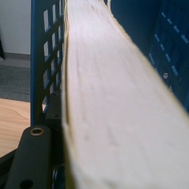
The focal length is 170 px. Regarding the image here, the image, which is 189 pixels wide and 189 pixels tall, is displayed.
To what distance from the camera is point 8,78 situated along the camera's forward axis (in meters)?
1.55

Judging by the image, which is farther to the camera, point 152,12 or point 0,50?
point 0,50

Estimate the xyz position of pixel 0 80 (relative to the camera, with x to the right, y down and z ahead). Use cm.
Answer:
(-87.8, -13.2, 151.3)

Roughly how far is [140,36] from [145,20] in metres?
0.01

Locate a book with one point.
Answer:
[120,118]

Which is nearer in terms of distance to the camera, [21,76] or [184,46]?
[184,46]

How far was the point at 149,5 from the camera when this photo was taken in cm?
16.9

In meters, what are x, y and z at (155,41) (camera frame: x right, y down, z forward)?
(0.054, -0.048, 0.166)

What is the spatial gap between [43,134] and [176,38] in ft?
0.34

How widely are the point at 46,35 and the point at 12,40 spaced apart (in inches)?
72.07

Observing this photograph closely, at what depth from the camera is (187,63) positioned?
0.330 ft

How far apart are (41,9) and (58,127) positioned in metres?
0.07

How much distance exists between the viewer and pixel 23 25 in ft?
5.12

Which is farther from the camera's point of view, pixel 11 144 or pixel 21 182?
pixel 11 144

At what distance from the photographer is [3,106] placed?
1.103ft

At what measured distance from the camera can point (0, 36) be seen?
1650 millimetres

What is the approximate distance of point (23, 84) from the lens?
4.891ft

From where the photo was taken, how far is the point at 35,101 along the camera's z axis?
9.9 cm
